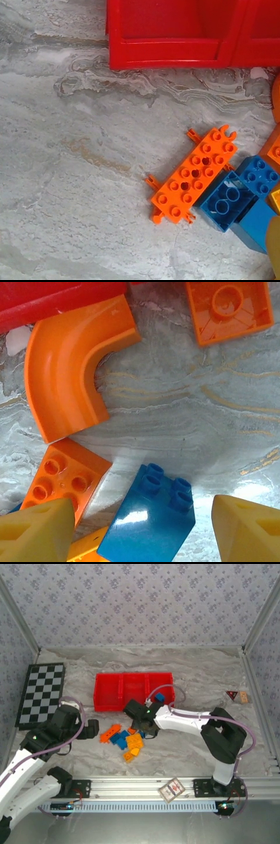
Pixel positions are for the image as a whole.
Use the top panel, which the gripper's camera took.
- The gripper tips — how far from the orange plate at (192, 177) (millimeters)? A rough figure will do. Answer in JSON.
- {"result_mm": 167}
